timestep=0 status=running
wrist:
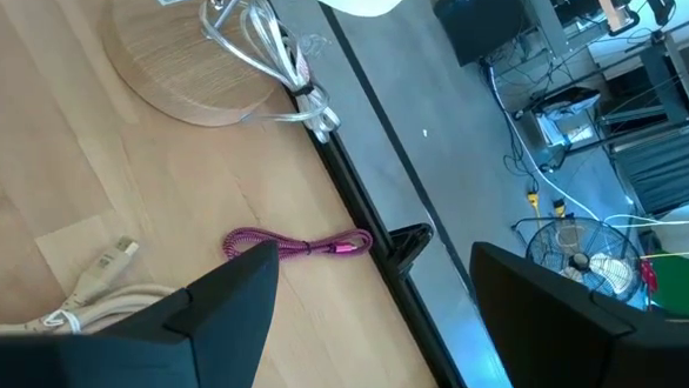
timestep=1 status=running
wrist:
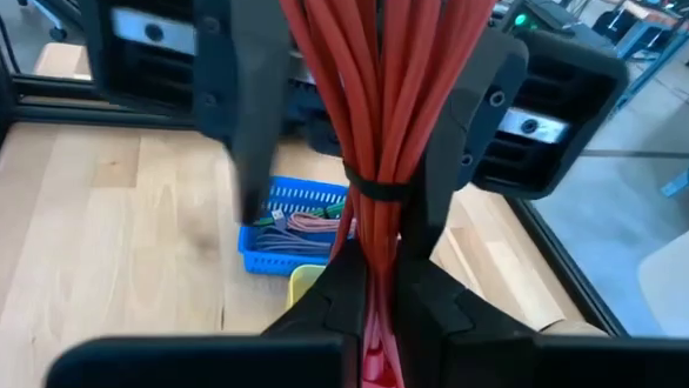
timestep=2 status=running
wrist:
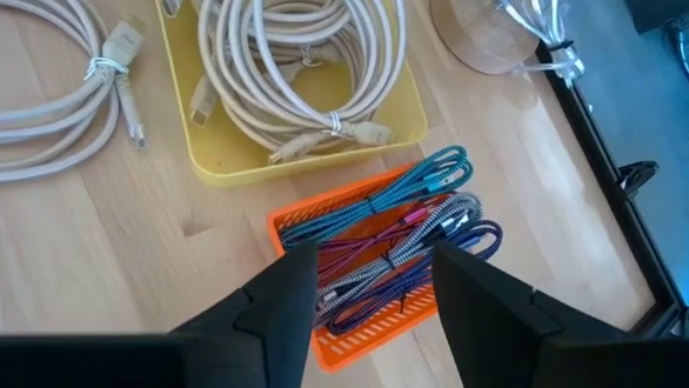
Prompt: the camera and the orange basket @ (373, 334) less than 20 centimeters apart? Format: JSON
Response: {"estimate": false}

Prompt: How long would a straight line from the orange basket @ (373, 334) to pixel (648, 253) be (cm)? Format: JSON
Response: {"estimate_cm": 41.6}

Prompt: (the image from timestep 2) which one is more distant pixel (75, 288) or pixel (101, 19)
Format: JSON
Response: {"estimate": "pixel (101, 19)"}

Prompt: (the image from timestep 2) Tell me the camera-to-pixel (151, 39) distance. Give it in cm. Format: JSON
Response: {"estimate_cm": 30.5}

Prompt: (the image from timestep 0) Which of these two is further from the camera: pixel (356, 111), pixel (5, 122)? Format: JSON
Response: {"estimate": "pixel (356, 111)"}

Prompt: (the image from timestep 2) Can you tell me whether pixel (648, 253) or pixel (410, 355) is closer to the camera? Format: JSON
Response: {"estimate": "pixel (410, 355)"}

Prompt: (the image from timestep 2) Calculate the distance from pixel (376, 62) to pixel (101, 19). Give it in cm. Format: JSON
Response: {"estimate_cm": 21.8}

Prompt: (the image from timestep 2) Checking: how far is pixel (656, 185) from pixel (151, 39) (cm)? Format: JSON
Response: {"estimate_cm": 253.0}

